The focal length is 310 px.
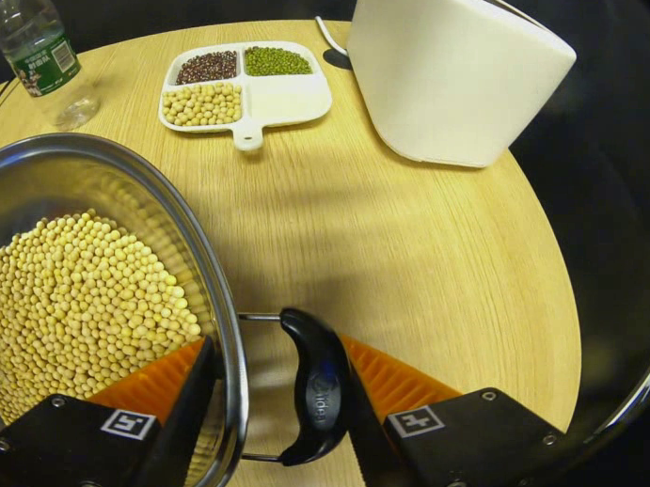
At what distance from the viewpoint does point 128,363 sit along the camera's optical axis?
13.7 centimetres

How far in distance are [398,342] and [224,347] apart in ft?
0.433

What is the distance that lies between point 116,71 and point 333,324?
41.1 centimetres

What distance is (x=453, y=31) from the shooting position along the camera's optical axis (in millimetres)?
136

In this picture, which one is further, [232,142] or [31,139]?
[232,142]

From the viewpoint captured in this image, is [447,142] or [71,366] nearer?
[71,366]

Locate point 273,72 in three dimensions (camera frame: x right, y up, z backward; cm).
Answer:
(-4.4, 20.1, -27.4)

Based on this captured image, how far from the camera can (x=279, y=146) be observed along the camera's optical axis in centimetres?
24.8

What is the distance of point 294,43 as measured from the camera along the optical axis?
30.0 centimetres

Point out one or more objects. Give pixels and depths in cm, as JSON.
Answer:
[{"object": "white tray", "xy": [267, 94], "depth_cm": 26.0}, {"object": "plain white box", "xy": [446, 67], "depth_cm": 16.5}]

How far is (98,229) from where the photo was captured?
16.7 centimetres

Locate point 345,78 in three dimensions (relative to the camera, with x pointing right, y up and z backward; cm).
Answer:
(3.3, 20.8, -30.5)

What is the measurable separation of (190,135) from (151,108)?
70 mm

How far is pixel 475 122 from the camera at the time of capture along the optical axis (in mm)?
210

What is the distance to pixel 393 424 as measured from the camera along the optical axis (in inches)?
2.73

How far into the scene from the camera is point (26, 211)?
14.5 centimetres

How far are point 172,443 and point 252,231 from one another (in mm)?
169
